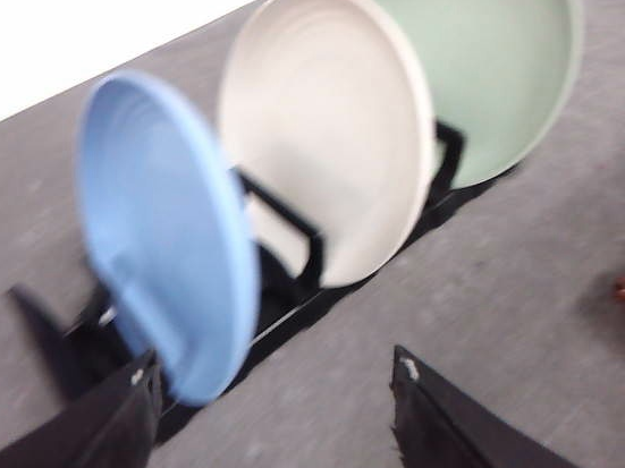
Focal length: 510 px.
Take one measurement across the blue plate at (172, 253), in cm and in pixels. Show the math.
True size ≈ 19.2 cm
Opposite edges: (130, 73), (207, 401)
Size in pixels = √((207 − 130)² + (401 − 73)²) = 337 px
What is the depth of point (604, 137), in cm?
48.9
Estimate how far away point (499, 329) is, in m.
0.368
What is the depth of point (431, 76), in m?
0.453
